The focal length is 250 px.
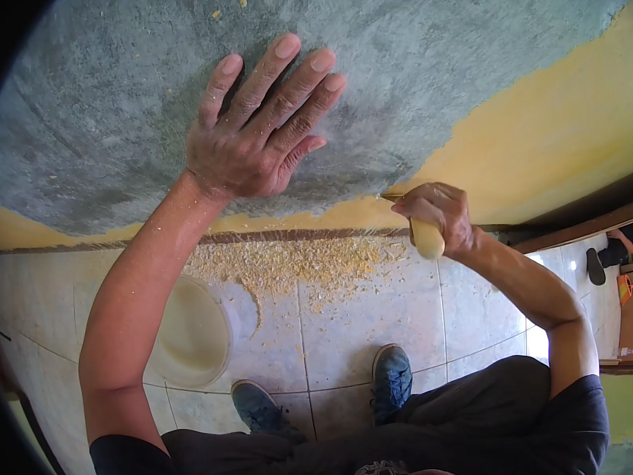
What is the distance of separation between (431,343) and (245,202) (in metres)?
0.58

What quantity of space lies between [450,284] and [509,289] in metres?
0.40

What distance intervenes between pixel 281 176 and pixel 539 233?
89.0 centimetres

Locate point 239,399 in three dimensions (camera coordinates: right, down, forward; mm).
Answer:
(-193, 374, 466)

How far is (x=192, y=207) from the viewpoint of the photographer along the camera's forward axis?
0.20 metres

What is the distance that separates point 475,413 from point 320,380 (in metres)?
0.41

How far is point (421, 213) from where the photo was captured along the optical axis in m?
0.24

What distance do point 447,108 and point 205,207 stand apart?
233mm

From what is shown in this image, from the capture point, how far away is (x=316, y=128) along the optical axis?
0.20m

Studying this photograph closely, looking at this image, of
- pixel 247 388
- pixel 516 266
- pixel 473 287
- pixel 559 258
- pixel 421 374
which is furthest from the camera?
pixel 559 258

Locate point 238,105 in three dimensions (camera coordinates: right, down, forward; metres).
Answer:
(-0.055, -0.088, 0.143)

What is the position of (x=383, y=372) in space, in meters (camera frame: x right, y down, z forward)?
(0.150, 0.323, 0.506)

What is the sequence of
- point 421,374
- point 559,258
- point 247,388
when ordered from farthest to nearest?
point 559,258 > point 421,374 > point 247,388

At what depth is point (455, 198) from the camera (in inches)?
9.51

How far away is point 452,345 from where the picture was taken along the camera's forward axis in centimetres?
57.7

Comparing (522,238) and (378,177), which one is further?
(522,238)

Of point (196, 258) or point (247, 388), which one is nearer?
point (247, 388)

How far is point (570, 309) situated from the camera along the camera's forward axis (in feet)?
0.60

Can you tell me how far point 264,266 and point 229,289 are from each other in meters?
0.10

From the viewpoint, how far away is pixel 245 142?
0.16 meters

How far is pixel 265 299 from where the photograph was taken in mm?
569

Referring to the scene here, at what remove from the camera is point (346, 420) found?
1.656ft
